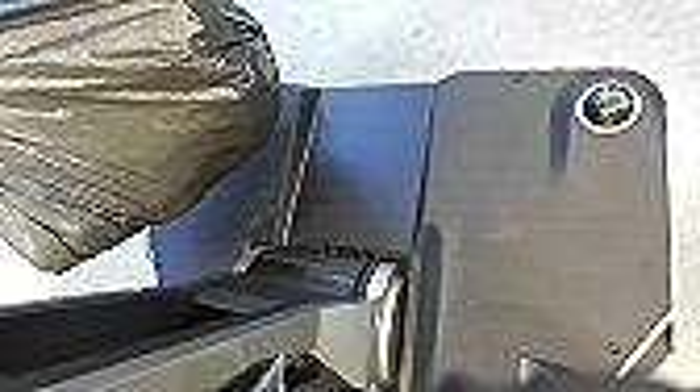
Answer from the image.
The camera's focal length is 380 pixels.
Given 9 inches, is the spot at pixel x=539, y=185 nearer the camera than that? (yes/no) No.
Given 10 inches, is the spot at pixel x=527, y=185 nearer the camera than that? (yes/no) No.
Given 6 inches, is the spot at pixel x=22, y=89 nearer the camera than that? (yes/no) No.
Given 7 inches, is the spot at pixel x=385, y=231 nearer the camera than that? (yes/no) No.
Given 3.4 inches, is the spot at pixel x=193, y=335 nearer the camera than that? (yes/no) No.
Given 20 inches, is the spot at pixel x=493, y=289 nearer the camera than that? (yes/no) Yes.
